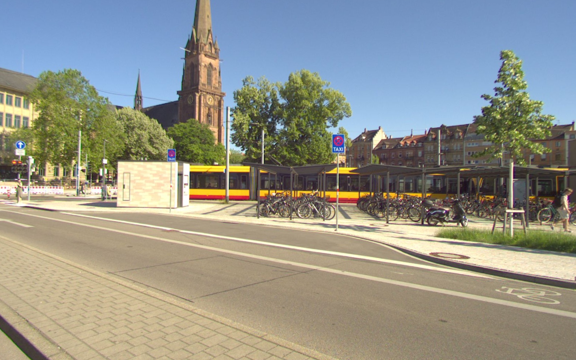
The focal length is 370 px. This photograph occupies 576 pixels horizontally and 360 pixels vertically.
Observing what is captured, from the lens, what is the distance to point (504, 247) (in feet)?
32.9

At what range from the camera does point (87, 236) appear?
400 inches

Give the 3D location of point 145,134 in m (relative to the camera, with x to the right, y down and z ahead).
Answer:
(-27.41, -8.43, 68.72)

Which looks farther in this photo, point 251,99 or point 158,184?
point 251,99

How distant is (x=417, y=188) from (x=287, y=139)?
29628 millimetres

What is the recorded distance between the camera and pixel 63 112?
5980 centimetres

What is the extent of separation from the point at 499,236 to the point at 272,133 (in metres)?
54.5

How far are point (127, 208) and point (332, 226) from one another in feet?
44.9

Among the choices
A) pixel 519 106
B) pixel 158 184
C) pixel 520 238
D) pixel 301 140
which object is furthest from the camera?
pixel 301 140

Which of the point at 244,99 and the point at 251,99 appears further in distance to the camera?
the point at 251,99

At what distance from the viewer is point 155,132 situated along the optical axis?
239ft

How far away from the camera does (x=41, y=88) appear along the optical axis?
198 feet

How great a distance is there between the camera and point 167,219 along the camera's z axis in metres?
15.8

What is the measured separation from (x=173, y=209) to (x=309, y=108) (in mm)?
43611

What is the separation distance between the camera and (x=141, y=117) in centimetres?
7199

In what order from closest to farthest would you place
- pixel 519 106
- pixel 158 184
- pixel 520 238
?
pixel 520 238, pixel 519 106, pixel 158 184

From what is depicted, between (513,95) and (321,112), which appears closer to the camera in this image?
(513,95)

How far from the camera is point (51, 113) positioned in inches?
2258

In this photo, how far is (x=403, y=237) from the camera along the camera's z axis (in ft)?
38.3

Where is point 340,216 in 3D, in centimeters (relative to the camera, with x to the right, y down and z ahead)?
(266, 186, 1910)

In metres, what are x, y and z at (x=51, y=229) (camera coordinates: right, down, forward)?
(-7.80, 1.59, 11.62)

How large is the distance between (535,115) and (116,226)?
1417cm

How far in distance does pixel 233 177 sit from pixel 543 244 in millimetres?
25891
